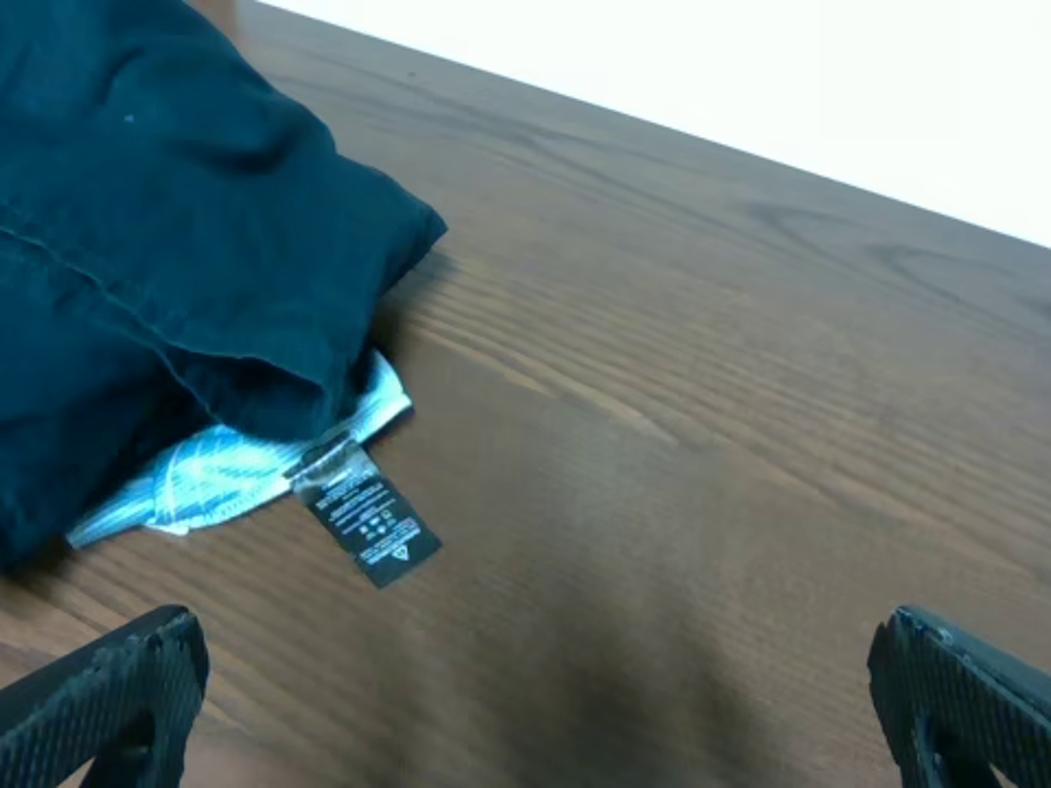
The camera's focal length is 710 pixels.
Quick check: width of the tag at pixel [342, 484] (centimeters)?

~2.8 centimeters

